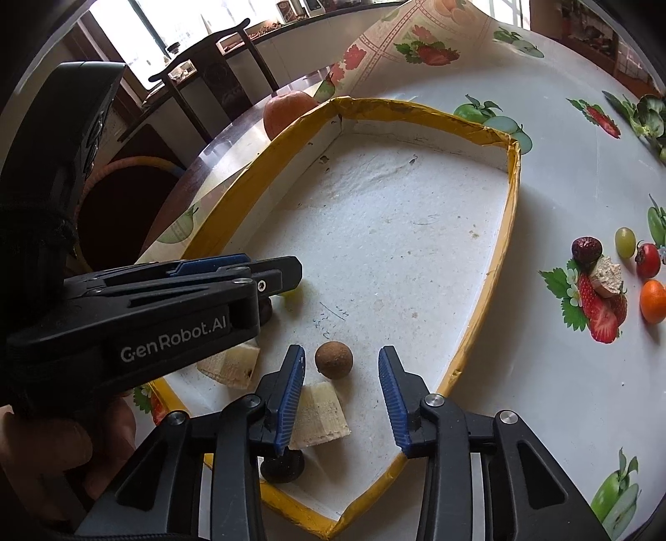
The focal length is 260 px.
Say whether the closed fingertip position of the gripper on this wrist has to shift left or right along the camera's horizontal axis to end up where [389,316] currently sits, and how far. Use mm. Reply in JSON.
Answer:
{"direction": "right", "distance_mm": 29}

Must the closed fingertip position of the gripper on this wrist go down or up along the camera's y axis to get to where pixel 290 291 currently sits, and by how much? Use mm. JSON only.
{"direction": "up", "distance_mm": 32}

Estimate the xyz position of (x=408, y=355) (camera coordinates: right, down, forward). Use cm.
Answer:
(3.9, 4.0, 14.0)

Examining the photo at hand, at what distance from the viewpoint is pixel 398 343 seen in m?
0.145

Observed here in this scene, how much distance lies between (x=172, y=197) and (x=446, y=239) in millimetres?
468

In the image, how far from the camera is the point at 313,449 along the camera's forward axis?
0.423 feet

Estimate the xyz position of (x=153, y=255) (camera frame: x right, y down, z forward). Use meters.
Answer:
(-0.176, -0.029, 0.195)

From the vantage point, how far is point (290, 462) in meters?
0.113

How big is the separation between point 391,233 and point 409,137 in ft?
0.366

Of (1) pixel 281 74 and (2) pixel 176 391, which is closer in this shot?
(2) pixel 176 391

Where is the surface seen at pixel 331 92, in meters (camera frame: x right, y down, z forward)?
(-0.011, -0.260, 0.272)

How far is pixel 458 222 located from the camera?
0.167 m

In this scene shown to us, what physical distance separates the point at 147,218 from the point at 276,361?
124.0 centimetres

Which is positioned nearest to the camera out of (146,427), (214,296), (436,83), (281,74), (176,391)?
(214,296)

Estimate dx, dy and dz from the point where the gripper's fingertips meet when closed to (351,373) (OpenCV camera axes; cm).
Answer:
(0.5, 1.5, 1.5)

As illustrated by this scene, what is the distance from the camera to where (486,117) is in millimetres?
197

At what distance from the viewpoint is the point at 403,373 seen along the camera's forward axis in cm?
9.7

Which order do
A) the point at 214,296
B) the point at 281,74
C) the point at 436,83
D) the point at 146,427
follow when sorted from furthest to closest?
the point at 281,74 > the point at 436,83 > the point at 146,427 > the point at 214,296

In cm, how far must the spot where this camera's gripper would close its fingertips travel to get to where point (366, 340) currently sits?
2.7

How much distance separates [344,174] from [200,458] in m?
0.226

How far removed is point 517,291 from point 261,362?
0.177m

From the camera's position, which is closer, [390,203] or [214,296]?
[214,296]

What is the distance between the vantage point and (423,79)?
0.237 metres

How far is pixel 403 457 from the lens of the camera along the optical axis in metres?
0.090

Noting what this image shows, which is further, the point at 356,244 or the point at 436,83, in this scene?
the point at 436,83

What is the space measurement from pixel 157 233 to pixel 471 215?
0.447 meters

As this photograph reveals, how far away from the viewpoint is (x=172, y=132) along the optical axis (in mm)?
767
